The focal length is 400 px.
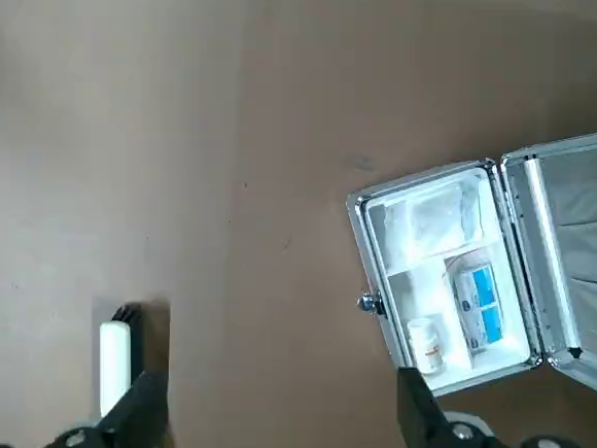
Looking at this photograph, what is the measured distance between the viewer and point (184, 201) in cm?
55.2

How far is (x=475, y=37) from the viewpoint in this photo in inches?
20.94

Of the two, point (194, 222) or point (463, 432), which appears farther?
point (194, 222)

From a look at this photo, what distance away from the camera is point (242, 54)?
0.534m

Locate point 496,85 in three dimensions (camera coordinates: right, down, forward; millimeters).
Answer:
(270, -188, 537)

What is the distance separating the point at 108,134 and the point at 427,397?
549 mm

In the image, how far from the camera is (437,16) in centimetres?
53.0

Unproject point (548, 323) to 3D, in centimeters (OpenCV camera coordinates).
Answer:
(28.5, 11.4, 44.3)

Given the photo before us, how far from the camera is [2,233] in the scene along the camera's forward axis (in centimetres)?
55.6

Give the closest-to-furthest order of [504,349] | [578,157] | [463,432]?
[463,432] < [578,157] < [504,349]

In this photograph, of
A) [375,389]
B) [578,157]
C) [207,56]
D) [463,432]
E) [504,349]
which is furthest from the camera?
[375,389]

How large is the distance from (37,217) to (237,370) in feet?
1.148

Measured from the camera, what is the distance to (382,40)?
1.747ft

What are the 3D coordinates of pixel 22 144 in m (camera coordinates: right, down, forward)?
(-0.374, -0.107, 0.546)

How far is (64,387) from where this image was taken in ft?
1.885

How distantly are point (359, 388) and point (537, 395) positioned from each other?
26.7 centimetres

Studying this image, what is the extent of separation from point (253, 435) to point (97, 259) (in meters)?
0.340

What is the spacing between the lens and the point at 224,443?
0.582 metres

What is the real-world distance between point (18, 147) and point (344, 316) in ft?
1.653

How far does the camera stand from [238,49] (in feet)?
1.752

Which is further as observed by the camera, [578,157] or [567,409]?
[567,409]

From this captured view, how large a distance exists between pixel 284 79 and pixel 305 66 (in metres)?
0.033

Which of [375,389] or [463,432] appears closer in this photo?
[463,432]
